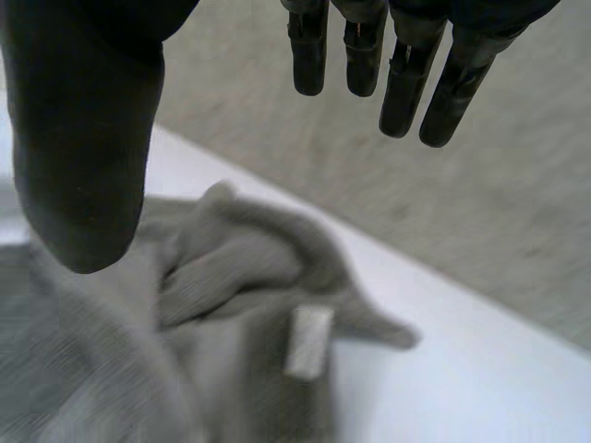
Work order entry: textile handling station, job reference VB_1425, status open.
Input: Looking at this photo, what's the depth of the spot at column 422, row 375?
Output: 38.6 cm
Input: does the camera sit more than 30 cm from the spot at column 577, row 208
Output: yep
Input: Find the difference in distance from the camera, the spot at column 447, row 220 versus the spot at column 292, row 286.
Output: 21.6 cm
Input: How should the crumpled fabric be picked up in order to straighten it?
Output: Grasp an edge and lift gently
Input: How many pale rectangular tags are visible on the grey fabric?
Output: One tag
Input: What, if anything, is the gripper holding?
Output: The gripper does not appear to be holding anything.
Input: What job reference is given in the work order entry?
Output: VB_1425
Input: What's the camera's distance to the towel @ column 204, row 305?
Output: 29.8 cm
